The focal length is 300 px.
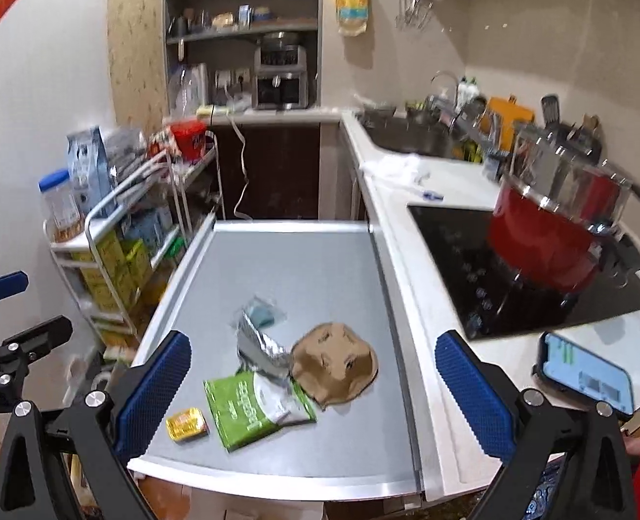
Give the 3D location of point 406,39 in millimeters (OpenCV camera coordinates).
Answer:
(409, -1020, 1082)

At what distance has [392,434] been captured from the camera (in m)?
0.308

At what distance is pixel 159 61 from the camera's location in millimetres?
1067

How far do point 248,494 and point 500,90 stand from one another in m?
1.390

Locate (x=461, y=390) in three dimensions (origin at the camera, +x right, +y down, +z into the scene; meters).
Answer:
(0.049, 0.045, 0.088)

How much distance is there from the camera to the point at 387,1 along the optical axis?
3.169 feet

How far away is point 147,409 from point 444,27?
1.625m

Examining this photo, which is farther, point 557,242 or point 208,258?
point 208,258

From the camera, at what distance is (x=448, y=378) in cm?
9.9

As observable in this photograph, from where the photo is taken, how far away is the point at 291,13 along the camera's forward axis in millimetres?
1150

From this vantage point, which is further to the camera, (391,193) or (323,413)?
(391,193)

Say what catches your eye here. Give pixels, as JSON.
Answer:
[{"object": "phone", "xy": [586, 371]}]

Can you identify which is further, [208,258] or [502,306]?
[208,258]

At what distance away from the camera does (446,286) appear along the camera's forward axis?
0.343m

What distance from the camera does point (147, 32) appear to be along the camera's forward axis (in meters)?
0.885

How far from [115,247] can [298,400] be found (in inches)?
25.19

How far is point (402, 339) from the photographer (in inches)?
12.58

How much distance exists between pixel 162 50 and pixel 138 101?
35.4 cm
